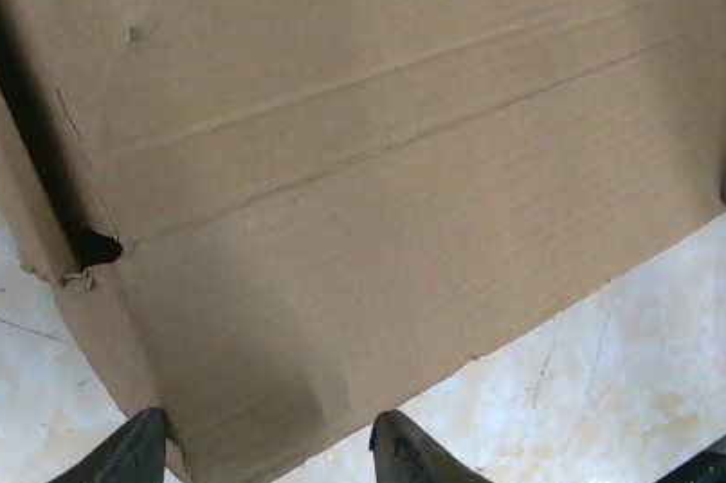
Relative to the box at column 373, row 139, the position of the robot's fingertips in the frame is lower.
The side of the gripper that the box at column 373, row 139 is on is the right.
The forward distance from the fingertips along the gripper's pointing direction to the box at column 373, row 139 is 2.2 inches.
